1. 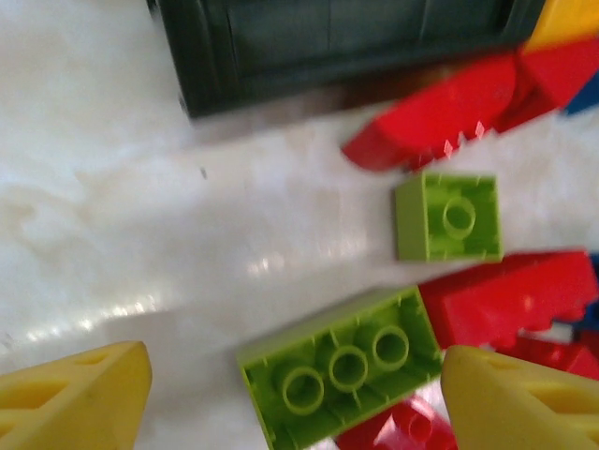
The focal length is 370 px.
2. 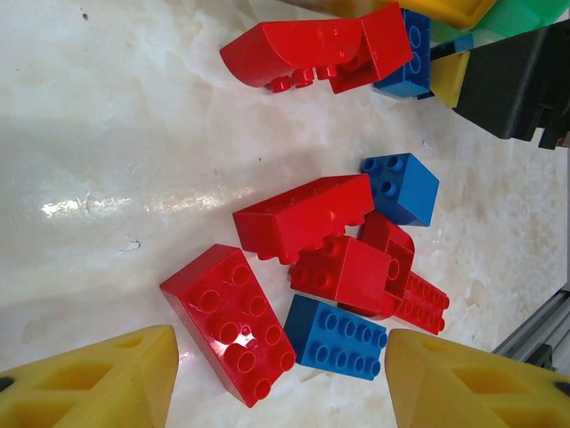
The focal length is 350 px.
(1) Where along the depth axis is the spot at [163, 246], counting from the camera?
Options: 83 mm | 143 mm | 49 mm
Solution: 143 mm
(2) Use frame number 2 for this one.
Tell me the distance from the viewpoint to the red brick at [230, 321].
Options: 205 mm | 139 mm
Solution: 139 mm
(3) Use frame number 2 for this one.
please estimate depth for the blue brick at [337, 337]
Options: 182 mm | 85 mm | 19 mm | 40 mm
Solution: 182 mm
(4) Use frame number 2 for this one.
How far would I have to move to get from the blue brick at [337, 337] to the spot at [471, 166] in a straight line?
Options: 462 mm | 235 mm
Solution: 235 mm
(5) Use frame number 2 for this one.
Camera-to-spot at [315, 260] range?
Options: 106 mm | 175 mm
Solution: 175 mm
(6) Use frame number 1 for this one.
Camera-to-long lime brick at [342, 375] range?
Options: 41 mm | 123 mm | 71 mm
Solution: 123 mm
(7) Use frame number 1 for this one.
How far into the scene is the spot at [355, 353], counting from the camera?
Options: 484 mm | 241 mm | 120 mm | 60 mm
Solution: 120 mm
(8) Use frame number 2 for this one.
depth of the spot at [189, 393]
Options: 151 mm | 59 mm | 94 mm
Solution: 151 mm
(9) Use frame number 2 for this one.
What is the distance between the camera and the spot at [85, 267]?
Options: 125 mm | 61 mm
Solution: 125 mm
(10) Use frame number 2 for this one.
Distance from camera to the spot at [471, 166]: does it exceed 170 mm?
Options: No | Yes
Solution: Yes
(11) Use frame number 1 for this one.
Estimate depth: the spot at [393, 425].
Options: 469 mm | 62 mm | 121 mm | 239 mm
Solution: 121 mm
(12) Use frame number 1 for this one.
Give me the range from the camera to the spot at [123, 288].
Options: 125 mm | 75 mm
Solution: 125 mm
